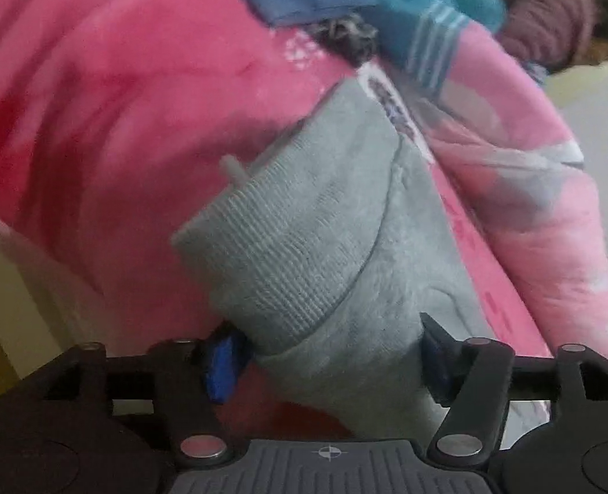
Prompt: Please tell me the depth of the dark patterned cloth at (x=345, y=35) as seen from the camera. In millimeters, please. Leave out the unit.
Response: 472

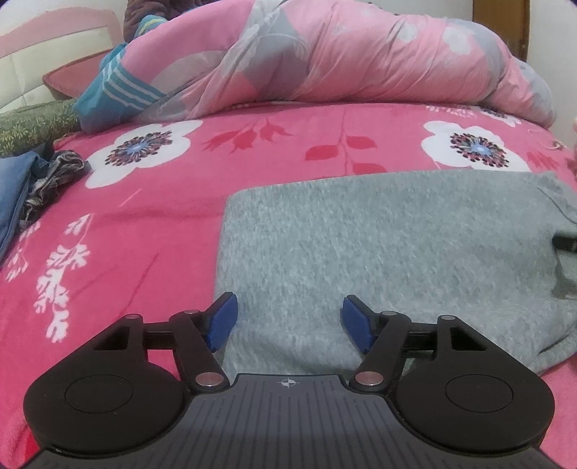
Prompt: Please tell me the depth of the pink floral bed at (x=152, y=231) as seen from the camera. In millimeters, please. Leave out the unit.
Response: 241

